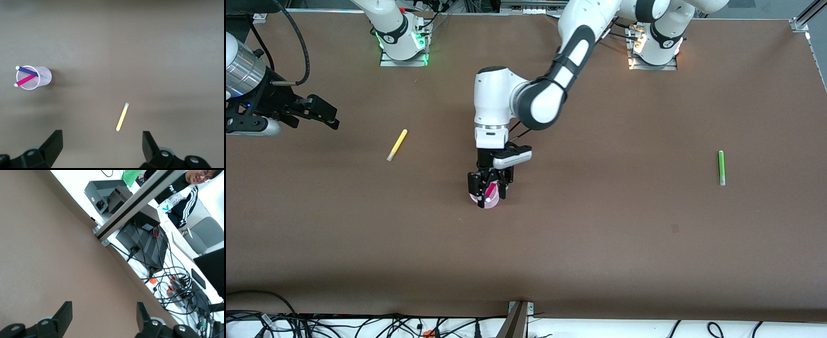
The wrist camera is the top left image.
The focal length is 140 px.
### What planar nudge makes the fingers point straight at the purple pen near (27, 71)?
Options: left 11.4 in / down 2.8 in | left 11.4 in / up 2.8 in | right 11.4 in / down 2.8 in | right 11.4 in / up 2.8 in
left 11.4 in / up 2.8 in

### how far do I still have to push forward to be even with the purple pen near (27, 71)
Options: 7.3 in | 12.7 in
12.7 in

